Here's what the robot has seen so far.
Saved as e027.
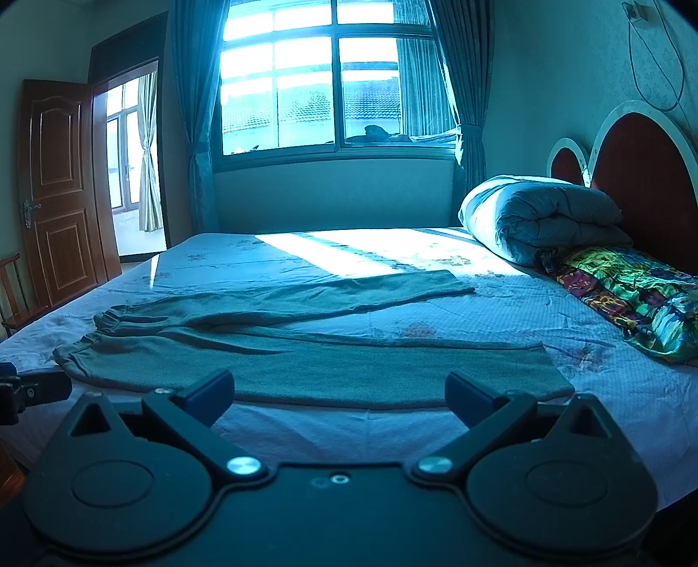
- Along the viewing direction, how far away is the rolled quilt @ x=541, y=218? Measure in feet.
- About 2.9 feet.
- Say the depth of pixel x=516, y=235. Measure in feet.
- About 2.9 feet.
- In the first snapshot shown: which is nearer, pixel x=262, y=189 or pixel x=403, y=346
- Pixel x=403, y=346.
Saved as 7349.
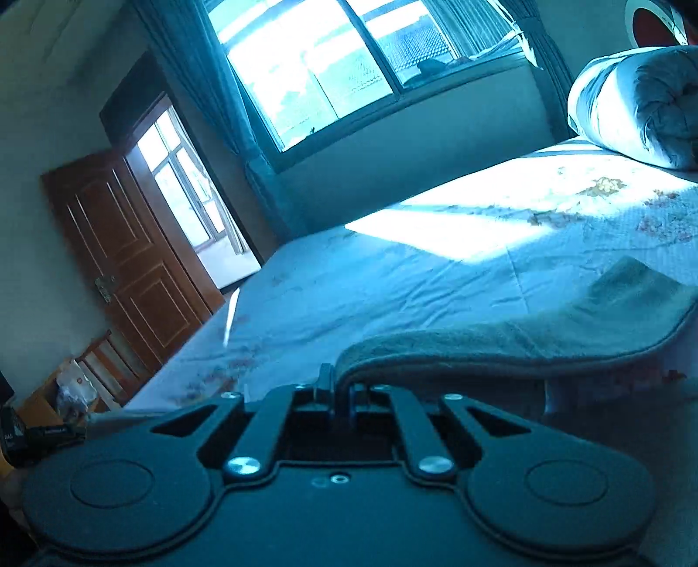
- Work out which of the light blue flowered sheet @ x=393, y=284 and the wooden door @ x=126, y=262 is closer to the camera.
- The light blue flowered sheet.
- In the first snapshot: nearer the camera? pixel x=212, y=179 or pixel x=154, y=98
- Pixel x=212, y=179.
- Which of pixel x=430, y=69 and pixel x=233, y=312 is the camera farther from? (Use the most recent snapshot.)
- Pixel x=430, y=69.
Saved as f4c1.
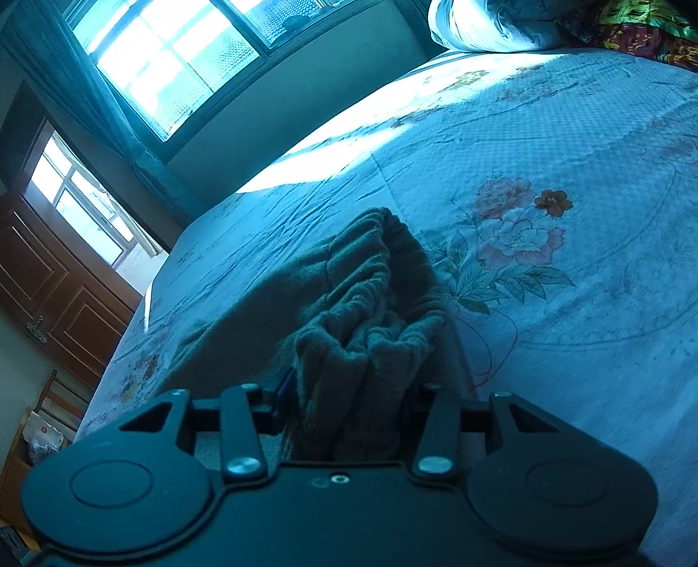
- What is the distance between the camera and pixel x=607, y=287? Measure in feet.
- About 0.4 feet.
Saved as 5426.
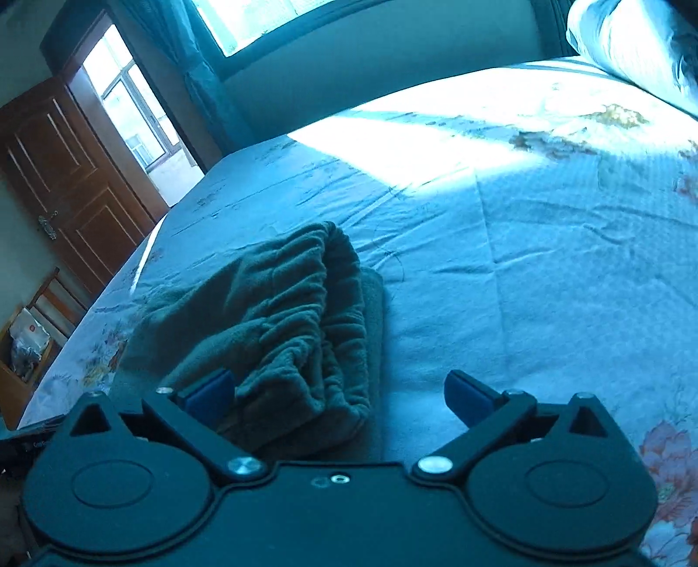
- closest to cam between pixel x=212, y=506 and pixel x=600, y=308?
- Pixel x=212, y=506.
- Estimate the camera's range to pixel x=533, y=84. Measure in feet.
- About 1.6 feet.
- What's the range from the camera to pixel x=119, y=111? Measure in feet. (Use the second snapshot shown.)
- About 6.1 feet.
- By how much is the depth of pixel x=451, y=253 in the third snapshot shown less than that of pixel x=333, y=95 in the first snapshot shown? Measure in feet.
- 5.3 feet.
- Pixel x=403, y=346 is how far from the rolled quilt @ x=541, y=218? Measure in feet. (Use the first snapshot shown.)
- About 2.4 feet.
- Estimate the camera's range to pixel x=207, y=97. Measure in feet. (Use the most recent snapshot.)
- About 4.0 feet.
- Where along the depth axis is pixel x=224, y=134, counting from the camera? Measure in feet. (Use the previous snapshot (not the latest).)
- About 4.6 feet.
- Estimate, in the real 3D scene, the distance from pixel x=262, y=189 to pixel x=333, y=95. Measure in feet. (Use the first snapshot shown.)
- About 2.6 feet.
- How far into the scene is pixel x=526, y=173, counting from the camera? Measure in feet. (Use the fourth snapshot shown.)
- About 0.9 feet.
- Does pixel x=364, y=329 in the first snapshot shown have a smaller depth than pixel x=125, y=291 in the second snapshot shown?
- Yes.
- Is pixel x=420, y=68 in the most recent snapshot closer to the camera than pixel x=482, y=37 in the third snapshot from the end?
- Yes.
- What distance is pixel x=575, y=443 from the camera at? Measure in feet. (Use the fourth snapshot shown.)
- About 0.2 feet.
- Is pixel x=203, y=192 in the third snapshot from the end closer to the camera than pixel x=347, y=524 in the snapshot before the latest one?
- No.
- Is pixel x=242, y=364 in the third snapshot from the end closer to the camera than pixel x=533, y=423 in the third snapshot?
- No.
